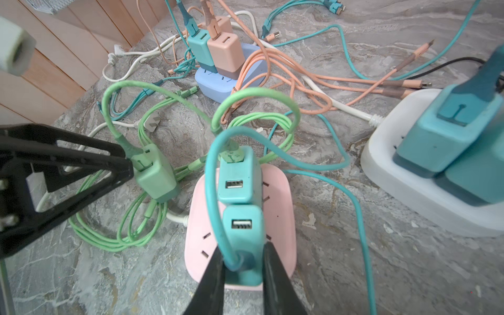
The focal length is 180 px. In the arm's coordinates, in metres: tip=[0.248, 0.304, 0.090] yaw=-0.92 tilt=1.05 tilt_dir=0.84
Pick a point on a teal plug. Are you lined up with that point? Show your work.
Teal plug: pixel (443, 139)
Where the gripper would land if it went straight down: (237, 254)
Gap right in the image ≈ 0.121 m
Gap up in the image ≈ 0.053 m
Image right, in the arm's axes = (cos(yaw), sin(yaw)) = (cos(-0.92), sin(-0.92)) = (0.606, -0.796)
Image up, in the arm's axes = (-sin(yaw), cos(yaw)) = (0.796, 0.606)
Move = gap right × image right + gap up × image up = 0.121 × (0.606, -0.796) + 0.053 × (0.796, 0.606) = (0.116, -0.064) m
Target = tip + move = (0.248, 0.304) + (0.116, -0.064) = (0.364, 0.240) m
Distance to move = √(0.116² + (-0.064)²) = 0.132 m
Lined up (within 0.02 m)? 0.132 ≥ 0.02, so no
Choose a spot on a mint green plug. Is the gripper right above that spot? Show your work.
Mint green plug: pixel (155, 174)
Where the gripper would land if it went straight down: (237, 254)
Gap right in the image ≈ -0.085 m
Gap up in the image ≈ 0.063 m
Image right, in the arm's axes = (cos(yaw), sin(yaw)) = (cos(-0.92), sin(-0.92)) = (0.606, -0.796)
Image up, in the arm's axes = (-sin(yaw), cos(yaw)) = (0.796, 0.606)
Move = gap right × image right + gap up × image up = -0.085 × (0.606, -0.796) + 0.063 × (0.796, 0.606) = (-0.001, 0.106) m
Target = tip + move = (0.248, 0.304) + (-0.001, 0.106) = (0.247, 0.410) m
Distance to move = √((-0.001)² + 0.106²) = 0.106 m
Lined up (within 0.02 m)? 0.106 ≥ 0.02, so no
